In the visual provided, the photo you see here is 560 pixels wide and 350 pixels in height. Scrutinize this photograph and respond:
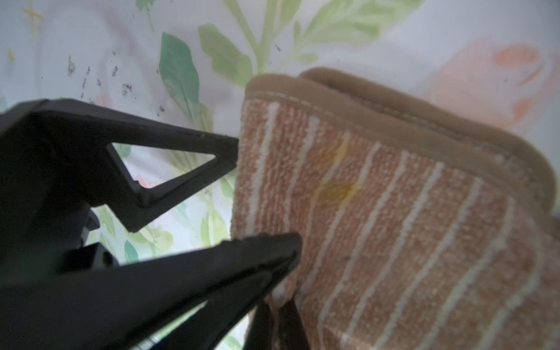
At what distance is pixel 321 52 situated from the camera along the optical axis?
99 mm

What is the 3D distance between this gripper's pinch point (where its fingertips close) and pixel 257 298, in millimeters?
22

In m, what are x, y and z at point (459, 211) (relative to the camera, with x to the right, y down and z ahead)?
(0.070, 0.011, 0.074)

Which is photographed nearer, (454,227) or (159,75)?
(454,227)

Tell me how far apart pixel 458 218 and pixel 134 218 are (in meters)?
0.161

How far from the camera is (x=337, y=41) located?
96 millimetres

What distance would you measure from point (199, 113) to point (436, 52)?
13.0cm

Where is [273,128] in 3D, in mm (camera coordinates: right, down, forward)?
(-1, -18, 72)

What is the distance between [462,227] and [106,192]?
165 mm

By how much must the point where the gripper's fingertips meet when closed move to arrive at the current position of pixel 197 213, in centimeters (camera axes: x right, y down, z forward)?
(-6.2, -2.5, 5.9)

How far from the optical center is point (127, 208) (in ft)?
0.373

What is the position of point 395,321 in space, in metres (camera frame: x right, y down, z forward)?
(0.050, 0.056, 0.082)

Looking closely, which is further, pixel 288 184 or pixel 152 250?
pixel 152 250

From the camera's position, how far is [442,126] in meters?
0.082

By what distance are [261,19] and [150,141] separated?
8.4 centimetres

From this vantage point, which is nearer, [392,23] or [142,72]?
[392,23]

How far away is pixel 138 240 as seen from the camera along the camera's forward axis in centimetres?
19.1

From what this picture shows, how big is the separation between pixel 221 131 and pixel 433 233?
0.400 ft

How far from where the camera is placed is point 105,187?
10.3 centimetres

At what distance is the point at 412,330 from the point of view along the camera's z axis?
0.271ft

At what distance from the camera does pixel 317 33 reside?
9.8 cm

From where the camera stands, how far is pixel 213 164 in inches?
4.86

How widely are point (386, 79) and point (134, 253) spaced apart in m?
0.250

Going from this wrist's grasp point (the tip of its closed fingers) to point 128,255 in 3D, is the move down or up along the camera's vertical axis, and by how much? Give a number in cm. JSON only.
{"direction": "down", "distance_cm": 2.3}

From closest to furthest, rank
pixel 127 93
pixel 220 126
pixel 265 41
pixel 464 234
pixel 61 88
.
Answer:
pixel 464 234 → pixel 265 41 → pixel 220 126 → pixel 127 93 → pixel 61 88

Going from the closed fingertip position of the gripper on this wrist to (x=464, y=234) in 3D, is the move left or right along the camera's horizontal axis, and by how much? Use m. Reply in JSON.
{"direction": "right", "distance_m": 0.072}

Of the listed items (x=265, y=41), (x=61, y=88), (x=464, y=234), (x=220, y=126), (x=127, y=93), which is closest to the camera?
(x=464, y=234)
